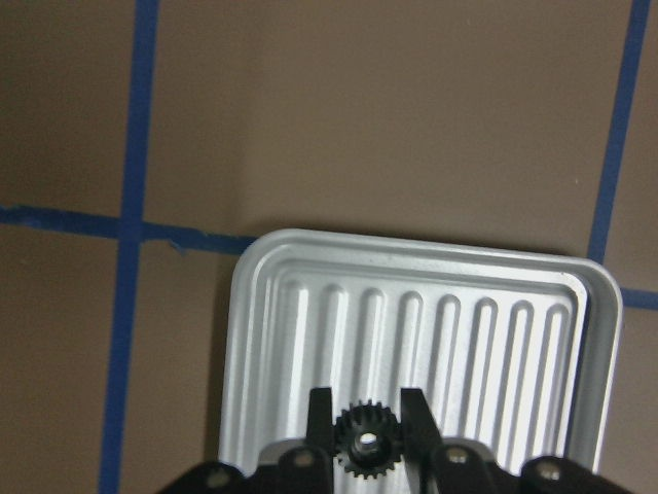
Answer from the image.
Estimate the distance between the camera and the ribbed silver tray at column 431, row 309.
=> 242 millimeters.
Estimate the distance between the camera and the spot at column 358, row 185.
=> 233 millimeters.
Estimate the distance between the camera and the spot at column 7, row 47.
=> 209 millimeters.
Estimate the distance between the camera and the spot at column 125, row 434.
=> 234 millimeters.
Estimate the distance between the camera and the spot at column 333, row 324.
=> 238 millimeters.
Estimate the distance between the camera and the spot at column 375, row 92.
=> 229 millimeters.
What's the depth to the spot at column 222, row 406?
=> 233 millimeters.
